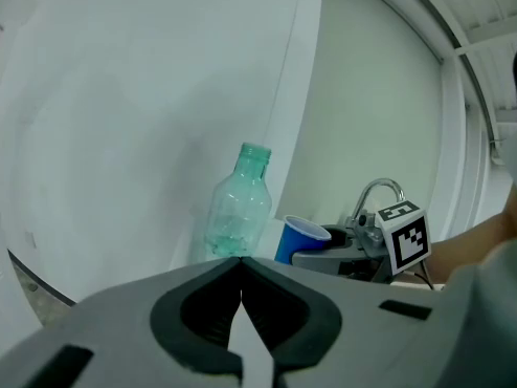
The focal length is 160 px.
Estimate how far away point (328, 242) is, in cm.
19.2
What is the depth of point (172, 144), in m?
0.418
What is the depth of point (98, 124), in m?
0.386
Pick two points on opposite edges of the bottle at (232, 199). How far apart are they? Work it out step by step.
Real span: about 12.2 cm
Edge pixels: (212, 195), (270, 208)
Apparent span = sqrt((270 - 212)^2 + (208 - 195)^2) = 59 px
